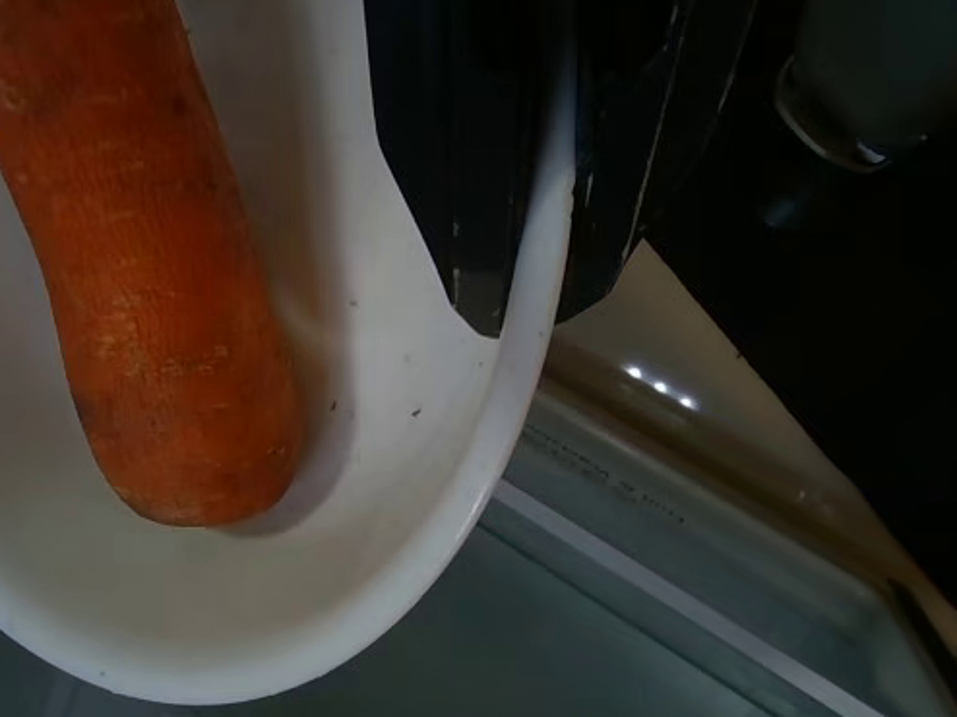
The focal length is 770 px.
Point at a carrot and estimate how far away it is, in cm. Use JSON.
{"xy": [68, 35], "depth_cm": 11.3}
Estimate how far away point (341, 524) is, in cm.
13.4
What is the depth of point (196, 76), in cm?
12.8
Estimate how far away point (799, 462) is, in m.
0.649
